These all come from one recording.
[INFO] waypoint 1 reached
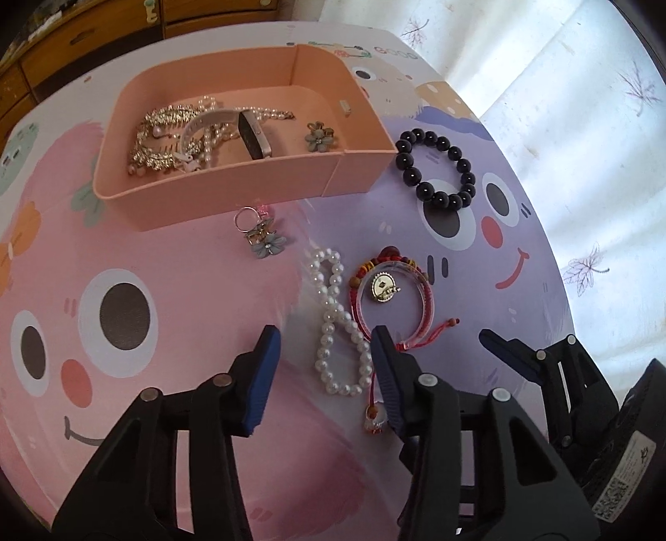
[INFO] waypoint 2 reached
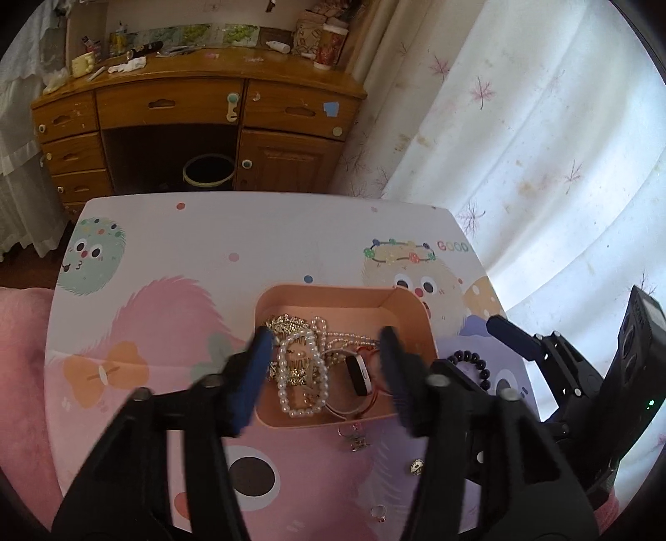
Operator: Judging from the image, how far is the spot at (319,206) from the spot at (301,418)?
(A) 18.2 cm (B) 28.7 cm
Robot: B
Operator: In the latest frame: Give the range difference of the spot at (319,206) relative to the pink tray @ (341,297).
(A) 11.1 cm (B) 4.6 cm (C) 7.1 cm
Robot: A
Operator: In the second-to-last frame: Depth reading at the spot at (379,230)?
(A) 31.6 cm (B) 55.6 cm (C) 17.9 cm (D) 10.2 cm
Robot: C
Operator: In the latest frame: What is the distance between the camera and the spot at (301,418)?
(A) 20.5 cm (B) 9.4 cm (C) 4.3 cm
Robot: A
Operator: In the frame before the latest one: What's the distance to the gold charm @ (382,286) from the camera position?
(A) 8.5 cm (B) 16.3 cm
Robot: B
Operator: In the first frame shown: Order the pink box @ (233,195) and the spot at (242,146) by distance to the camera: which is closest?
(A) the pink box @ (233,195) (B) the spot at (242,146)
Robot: A
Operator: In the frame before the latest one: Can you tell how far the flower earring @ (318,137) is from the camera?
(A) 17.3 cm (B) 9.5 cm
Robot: A
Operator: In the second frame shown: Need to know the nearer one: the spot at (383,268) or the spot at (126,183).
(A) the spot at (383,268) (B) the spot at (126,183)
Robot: A
